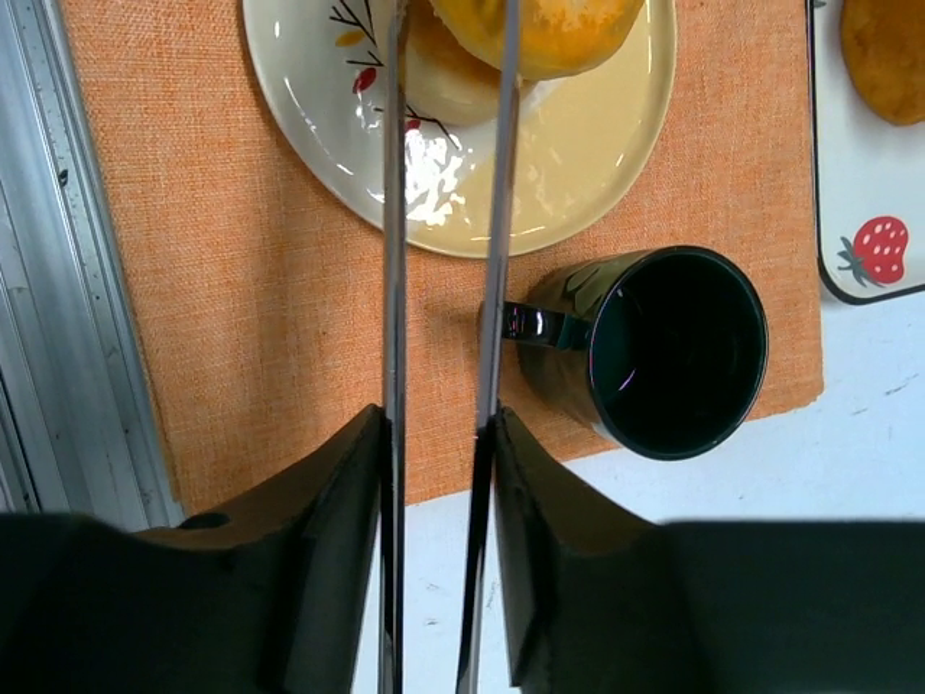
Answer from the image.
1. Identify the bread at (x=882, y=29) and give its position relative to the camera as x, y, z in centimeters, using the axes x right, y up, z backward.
(24.3, 18.9, -32.5)
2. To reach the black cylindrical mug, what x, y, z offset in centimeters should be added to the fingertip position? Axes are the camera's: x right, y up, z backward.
(10.6, 2.3, -16.2)
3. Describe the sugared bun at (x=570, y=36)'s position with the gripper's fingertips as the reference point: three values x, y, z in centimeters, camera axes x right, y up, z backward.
(4.1, 11.9, -3.1)
